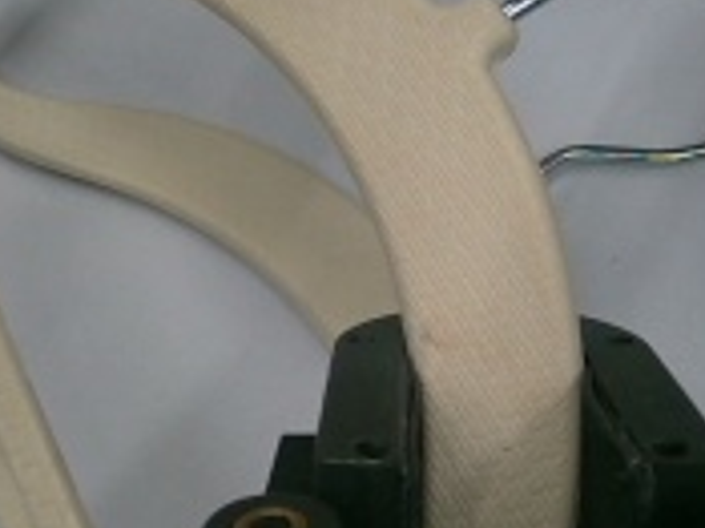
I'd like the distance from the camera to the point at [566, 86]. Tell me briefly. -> Measured from the camera, the point at [566, 86] is 14.9 cm away.
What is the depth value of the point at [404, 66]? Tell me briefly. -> The z-distance from the camera to the point at [404, 66] is 8.7 cm.
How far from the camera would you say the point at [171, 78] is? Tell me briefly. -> The z-distance from the camera to the point at [171, 78] is 15.4 cm.
